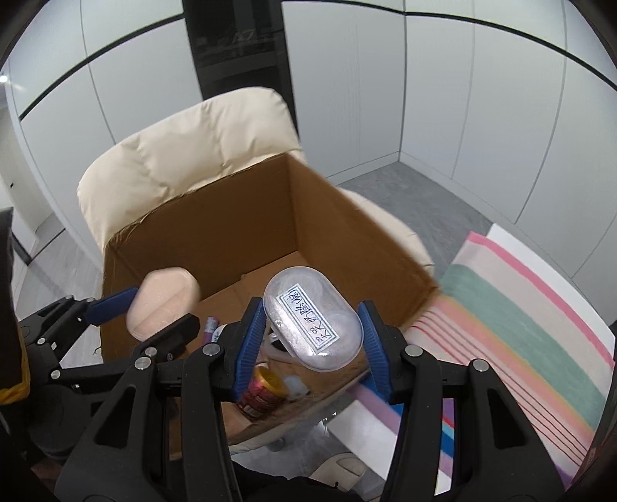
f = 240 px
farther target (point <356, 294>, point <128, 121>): Point <128, 121>
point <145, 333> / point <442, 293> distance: 40.5 centimeters
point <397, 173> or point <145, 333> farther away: Point <397, 173>
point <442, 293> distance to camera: 34.9 centimeters
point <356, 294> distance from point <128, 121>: 91.3 centimeters
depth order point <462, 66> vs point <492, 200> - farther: Point <492, 200>
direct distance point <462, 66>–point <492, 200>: 72.7 centimeters
